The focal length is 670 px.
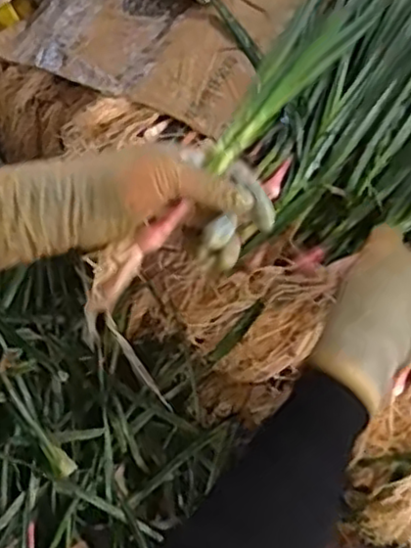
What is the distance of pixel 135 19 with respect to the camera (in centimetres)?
70.0

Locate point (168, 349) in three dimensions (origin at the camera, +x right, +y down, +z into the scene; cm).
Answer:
(-3.9, 7.5, 70.3)

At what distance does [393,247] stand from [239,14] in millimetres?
307

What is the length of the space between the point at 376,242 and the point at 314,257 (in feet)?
0.30

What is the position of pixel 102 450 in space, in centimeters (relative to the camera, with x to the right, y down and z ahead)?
(-10.9, 17.9, 72.2)

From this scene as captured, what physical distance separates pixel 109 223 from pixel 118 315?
0.29 metres

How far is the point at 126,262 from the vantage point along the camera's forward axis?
1.417 feet

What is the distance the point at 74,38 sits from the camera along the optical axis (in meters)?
0.71

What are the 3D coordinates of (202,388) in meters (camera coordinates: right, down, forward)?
(-0.006, 0.116, 0.729)

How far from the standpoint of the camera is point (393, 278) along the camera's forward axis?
0.49 meters

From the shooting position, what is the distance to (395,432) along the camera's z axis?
62.3cm

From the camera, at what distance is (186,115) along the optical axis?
62.2 centimetres

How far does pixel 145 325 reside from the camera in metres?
0.74

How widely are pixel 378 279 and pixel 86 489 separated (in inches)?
15.46

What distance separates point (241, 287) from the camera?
0.59m

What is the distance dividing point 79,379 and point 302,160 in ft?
1.08

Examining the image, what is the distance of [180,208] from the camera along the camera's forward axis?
1.428ft

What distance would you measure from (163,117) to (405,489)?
37.5 centimetres
